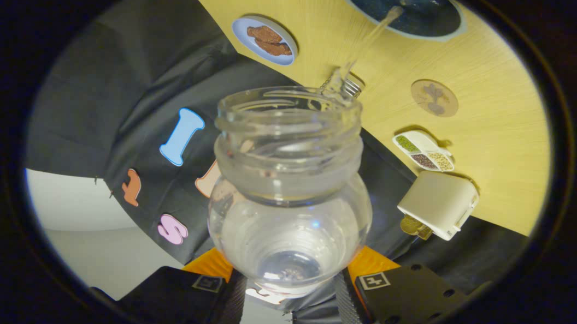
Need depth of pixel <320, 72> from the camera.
Roughly 39.6 cm
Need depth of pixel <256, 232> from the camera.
Roughly 7.1 cm
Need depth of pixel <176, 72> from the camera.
Roughly 68.3 cm
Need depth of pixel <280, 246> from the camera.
Roughly 6.9 cm
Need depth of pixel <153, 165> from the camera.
Roughly 78.8 cm
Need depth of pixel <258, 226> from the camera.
Roughly 7.1 cm
